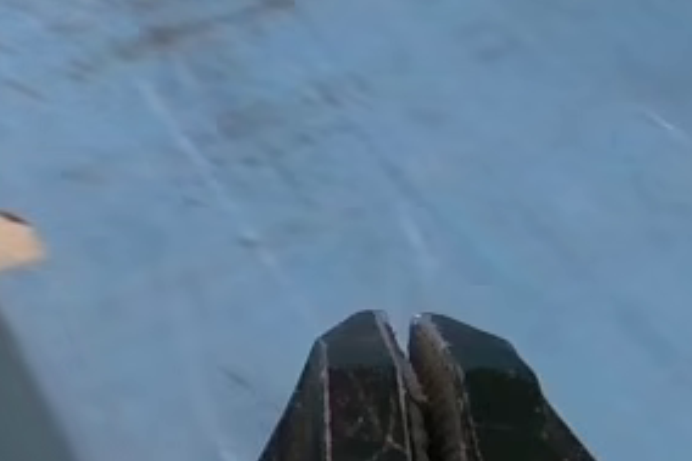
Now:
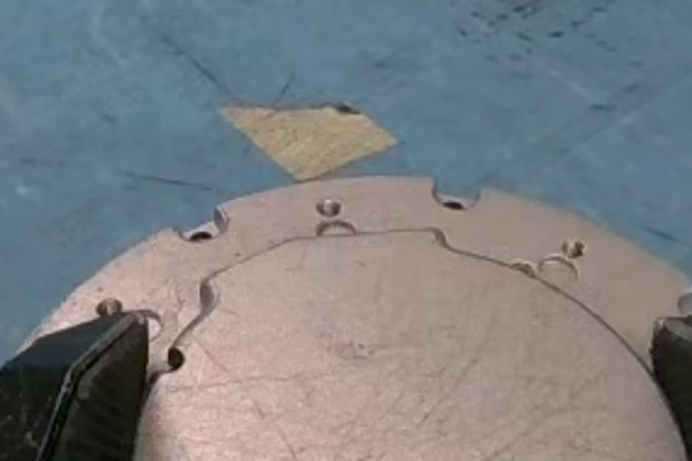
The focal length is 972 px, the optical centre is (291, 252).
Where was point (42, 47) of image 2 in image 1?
out of view
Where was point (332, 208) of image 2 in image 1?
out of view
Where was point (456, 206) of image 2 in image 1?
out of view
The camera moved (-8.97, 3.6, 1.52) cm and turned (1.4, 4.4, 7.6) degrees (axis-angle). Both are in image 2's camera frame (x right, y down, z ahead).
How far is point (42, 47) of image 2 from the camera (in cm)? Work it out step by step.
In image 1: out of view, so can't triangulate
Depth ~ 20.7 cm
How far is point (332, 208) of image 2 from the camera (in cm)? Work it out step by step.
In image 1: out of view, so can't triangulate
Depth ~ 12.4 cm
